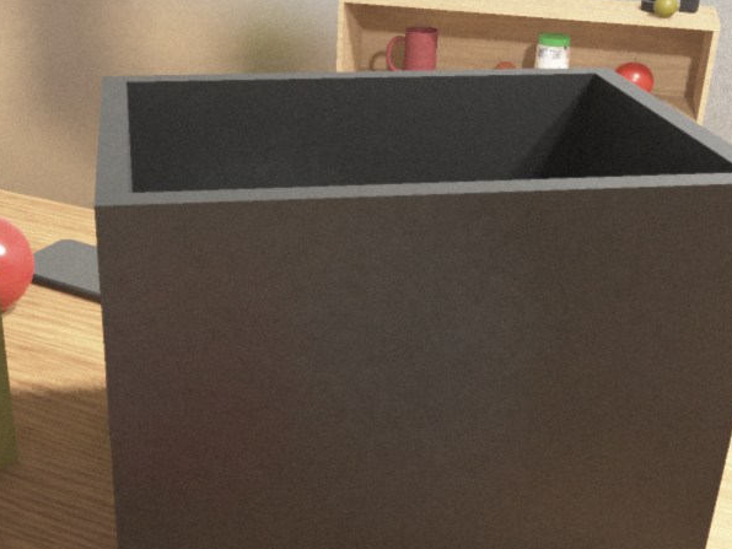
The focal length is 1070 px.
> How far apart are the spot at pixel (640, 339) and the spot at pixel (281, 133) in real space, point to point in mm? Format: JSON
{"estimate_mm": 239}
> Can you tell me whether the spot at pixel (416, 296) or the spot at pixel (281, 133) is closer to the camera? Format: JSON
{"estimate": "spot at pixel (416, 296)"}
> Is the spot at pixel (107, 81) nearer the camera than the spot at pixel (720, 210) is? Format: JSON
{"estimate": false}
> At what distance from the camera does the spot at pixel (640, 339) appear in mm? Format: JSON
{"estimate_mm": 502}
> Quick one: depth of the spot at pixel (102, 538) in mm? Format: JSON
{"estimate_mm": 574}
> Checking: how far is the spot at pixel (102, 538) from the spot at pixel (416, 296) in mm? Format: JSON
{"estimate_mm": 237}
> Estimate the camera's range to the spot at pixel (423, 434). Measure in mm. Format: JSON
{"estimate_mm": 500}
